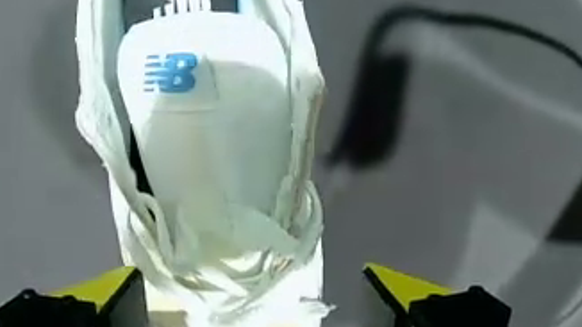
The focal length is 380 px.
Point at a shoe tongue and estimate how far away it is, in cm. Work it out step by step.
Location: (202, 75)
Opposite edges: (203, 13), (206, 211)
Span in the image = √((206 − 203)² + (211 − 13)²) = 198 px
True span ≈ 6.2 cm
Distance from the camera = focal length × true span / span in the image = 380 × 6.2 / 198 = 11.9 cm
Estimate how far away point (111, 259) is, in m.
0.218
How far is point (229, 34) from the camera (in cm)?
11.7
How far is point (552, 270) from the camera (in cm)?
25.0
